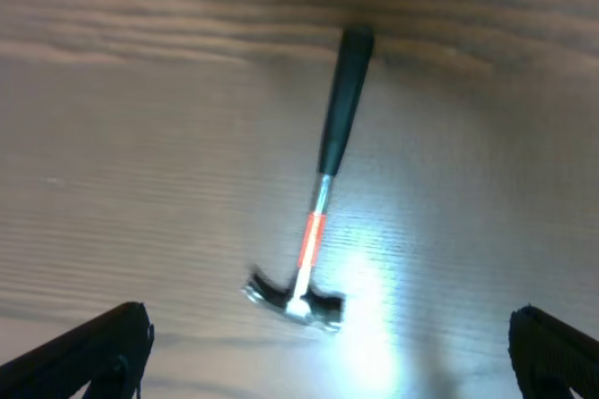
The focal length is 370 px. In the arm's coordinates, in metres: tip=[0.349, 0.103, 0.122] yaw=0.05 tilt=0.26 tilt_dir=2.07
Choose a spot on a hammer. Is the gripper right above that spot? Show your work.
Hammer: pixel (309, 307)
Going straight down, the gripper lands at: (355, 202)
Gap right in the image ≈ -0.027 m
Gap up in the image ≈ -0.068 m
Image right, in the arm's axes = (cos(yaw), sin(yaw)) = (cos(0.05), sin(0.05)) = (0.999, 0.050)
Image up, in the arm's axes = (-sin(yaw), cos(yaw)) = (-0.050, 0.999)
Move = gap right * image right + gap up * image up = -0.027 * (0.999, 0.050) + (-0.068) * (-0.050, 0.999) = (-0.024, -0.069) m
Goal = tip + move = (0.349, 0.103) + (-0.024, -0.069) = (0.325, 0.034) m
Length of the move = sqrt((-0.024)^2 + (-0.069)^2) = 0.073 m
Lined up (within 0.02 m)? 0.073 >= 0.02, so no
